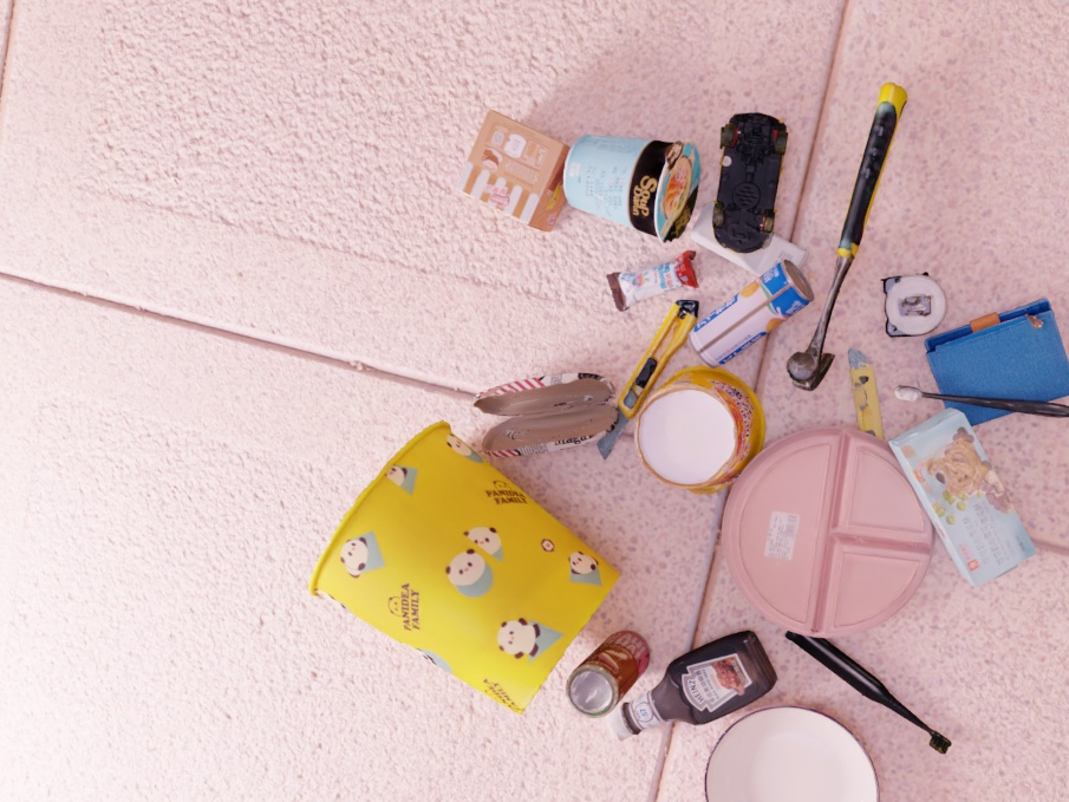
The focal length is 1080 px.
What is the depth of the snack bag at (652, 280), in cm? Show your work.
Edge pixels: (611, 293), (693, 269)
Real span ≈ 9.4 cm
Apparent span = √((693 - 611)² + (293 - 269)²) = 85 px
Distance = focal length × real span / apparent span = 1080 × 9.4 / 85 = 119.4 cm
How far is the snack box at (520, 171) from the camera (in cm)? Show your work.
Edge pixels: (468, 155), (565, 201)
Real span ≈ 11.7 cm
Apparent span = √((565 - 468)² + (201 - 155)²) = 107 px
Distance = focal length × real span / apparent span = 1080 × 11.7 / 107 = 118.1 cm
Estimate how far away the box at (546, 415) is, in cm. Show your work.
Edge pixels: (481, 440), (619, 418)
Real span ≈ 15.5 cm
Apparent span = √((619 - 481)² + (440 - 418)²) = 140 px
Distance = focal length × real span / apparent span = 1080 × 15.5 / 140 = 119.6 cm
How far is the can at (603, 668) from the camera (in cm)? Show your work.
Edge pixels: (575, 708), (644, 638)
Real span ≈ 10.6 cm
Apparent span = √((644 - 575)² + (708 - 638)²) = 98 px
Distance = focal length × real span / apparent span = 1080 × 10.6 / 98 = 116.8 cm
